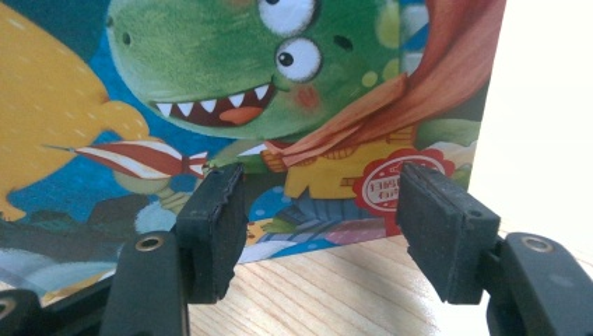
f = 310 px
Please report the distance between the lens and point (253, 322).
A) 69 mm
B) 130 mm
B
Please report the distance between the lens and point (346, 150).
A) 22 mm
B) 97 mm
C) 11 mm
D) 47 mm
B
Please report the distance between the lens and point (341, 52).
A) 25 mm
B) 44 mm
C) 80 mm
C
Please report the distance between the lens and point (188, 143).
A) 162 mm
B) 51 mm
C) 28 mm
D) 90 mm
D
